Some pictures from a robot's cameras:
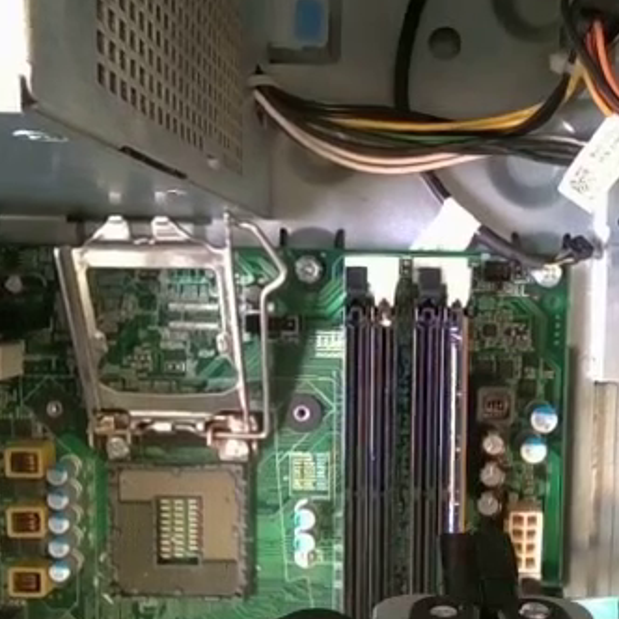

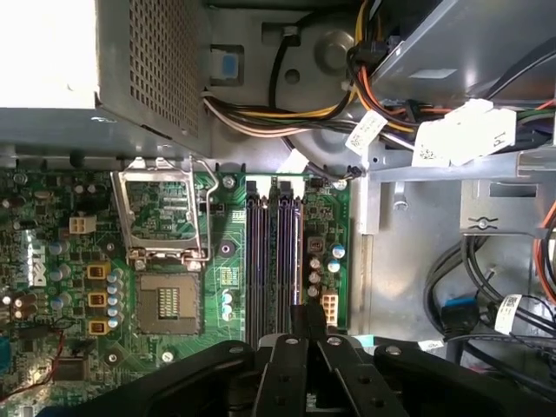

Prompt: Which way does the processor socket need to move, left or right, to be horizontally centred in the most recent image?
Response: right

